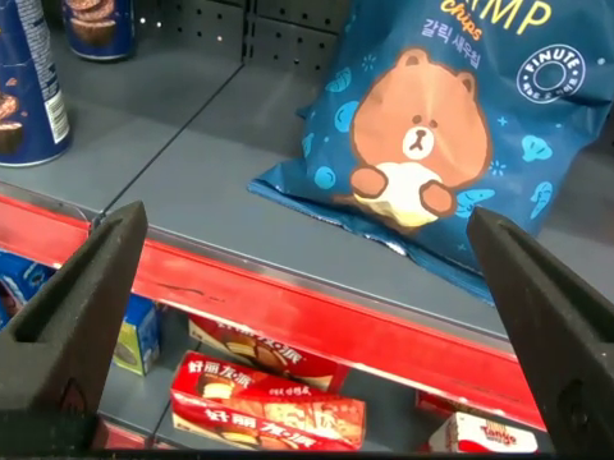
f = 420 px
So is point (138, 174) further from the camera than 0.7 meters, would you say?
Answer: No.
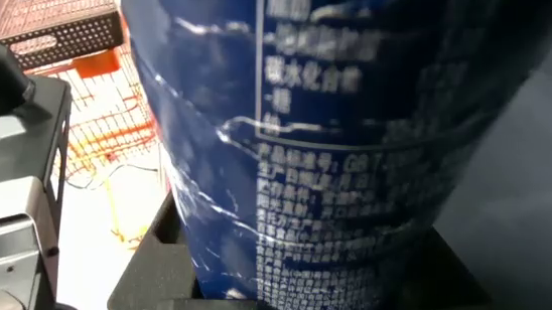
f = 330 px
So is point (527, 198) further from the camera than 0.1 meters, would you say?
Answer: Yes.
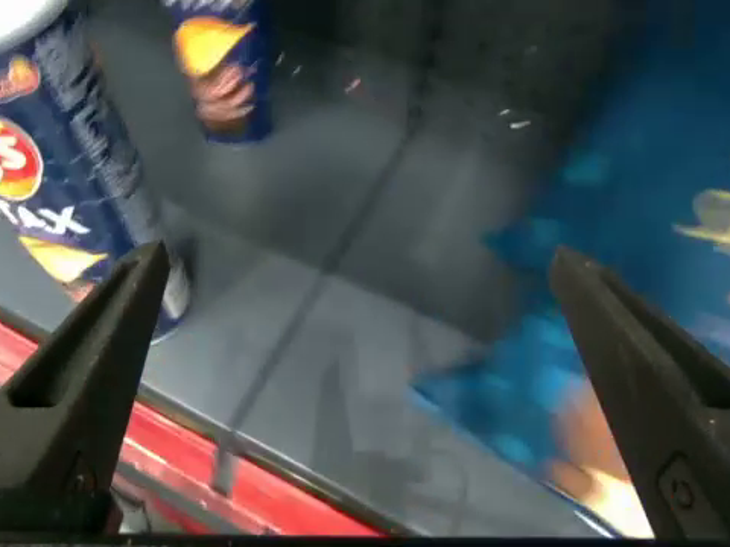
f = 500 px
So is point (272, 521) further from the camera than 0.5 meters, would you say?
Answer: No.
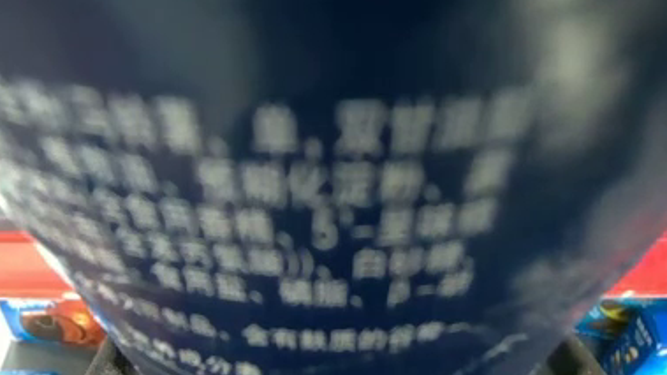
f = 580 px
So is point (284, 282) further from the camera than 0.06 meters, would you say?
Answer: No.
